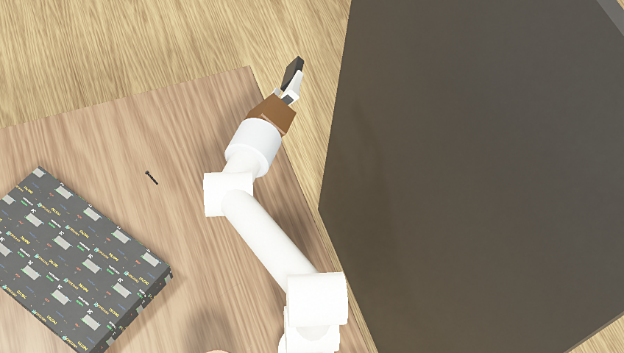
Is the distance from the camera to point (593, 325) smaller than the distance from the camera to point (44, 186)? yes
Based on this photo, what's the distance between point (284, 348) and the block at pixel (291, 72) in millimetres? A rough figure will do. 478
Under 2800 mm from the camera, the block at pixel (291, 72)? yes
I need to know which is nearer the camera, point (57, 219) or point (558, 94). point (558, 94)
